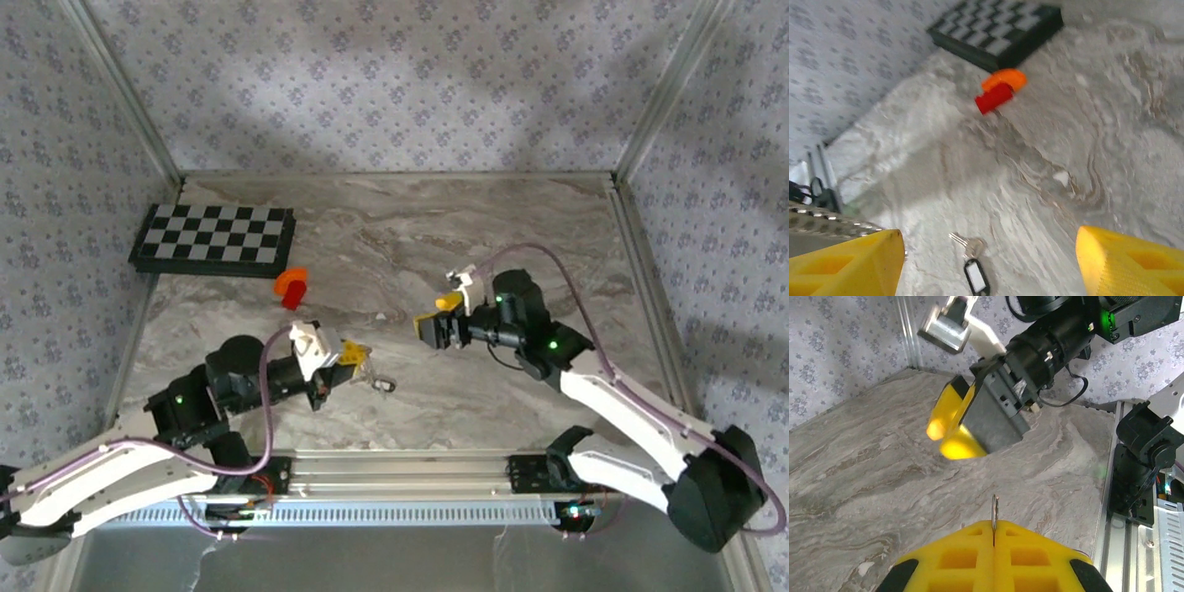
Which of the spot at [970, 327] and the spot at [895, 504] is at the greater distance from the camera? The spot at [895, 504]
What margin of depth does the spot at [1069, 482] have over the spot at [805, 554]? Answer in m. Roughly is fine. ~0.10 m
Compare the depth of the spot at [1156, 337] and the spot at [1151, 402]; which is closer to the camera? The spot at [1151, 402]
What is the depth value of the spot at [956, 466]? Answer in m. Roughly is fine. ~0.50 m
